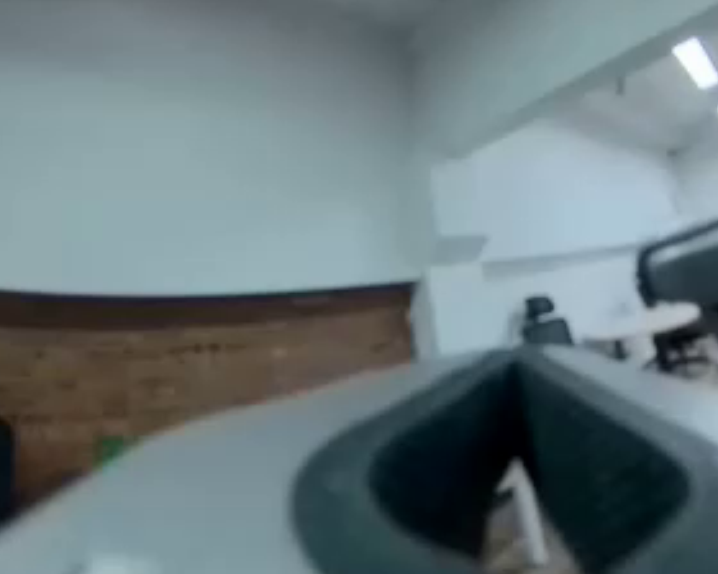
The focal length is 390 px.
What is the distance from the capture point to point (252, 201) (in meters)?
1.835

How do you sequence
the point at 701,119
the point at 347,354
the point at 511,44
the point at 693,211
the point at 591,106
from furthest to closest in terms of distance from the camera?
1. the point at 693,211
2. the point at 701,119
3. the point at 591,106
4. the point at 347,354
5. the point at 511,44

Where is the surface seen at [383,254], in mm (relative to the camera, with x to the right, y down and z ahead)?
(126, -168, 2142)

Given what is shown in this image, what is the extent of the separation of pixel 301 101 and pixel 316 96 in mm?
102

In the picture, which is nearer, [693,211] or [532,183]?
[532,183]

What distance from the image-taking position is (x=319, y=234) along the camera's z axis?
6.507 ft

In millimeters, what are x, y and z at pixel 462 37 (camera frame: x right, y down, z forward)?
(513, -1412, 1852)

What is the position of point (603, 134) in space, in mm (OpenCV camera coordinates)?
(2854, -1728, 3709)

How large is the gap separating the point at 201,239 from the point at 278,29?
1.207 m

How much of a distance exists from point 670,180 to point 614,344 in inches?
160.86

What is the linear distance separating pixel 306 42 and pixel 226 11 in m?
0.472

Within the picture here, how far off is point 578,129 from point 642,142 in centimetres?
189.1

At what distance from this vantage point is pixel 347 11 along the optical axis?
2.147 m

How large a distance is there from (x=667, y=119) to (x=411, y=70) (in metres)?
3.901

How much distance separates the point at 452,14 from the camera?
1897 mm

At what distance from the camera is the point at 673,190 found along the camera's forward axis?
4.647m

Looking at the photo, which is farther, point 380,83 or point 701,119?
point 701,119

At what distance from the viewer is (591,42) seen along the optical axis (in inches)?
46.45

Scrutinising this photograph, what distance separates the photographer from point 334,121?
2070 millimetres

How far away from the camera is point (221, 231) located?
5.795 feet

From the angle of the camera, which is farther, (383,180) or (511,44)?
(383,180)

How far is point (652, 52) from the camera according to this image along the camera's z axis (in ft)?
3.317

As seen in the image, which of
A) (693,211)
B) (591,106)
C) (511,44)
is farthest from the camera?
(693,211)
